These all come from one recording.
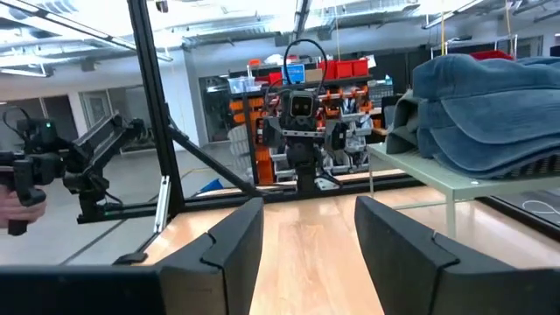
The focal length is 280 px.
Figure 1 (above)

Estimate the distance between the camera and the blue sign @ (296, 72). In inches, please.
Approx. 94.8 inches.

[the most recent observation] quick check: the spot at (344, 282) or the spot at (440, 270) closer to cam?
The spot at (440, 270).

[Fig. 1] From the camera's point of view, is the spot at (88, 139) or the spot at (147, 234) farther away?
The spot at (88, 139).

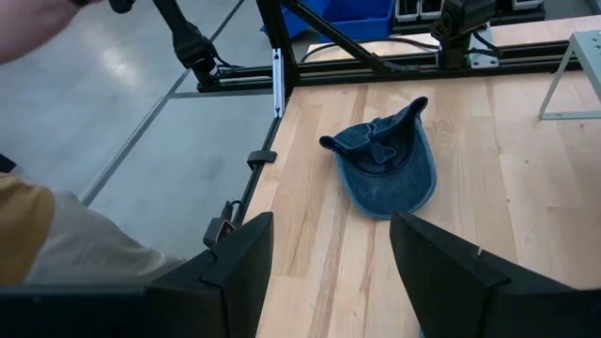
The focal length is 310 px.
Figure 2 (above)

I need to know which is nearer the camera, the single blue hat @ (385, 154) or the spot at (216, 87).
The single blue hat @ (385, 154).

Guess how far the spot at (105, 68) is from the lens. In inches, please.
Approx. 133.2 inches.

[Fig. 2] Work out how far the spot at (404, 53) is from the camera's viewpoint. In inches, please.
Approx. 29.0 inches.

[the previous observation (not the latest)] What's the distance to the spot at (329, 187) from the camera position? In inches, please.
Approx. 30.8 inches.

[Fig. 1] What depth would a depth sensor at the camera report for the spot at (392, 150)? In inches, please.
Approx. 19.4 inches.

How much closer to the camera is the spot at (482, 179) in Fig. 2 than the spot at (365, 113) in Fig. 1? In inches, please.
77.7 inches.

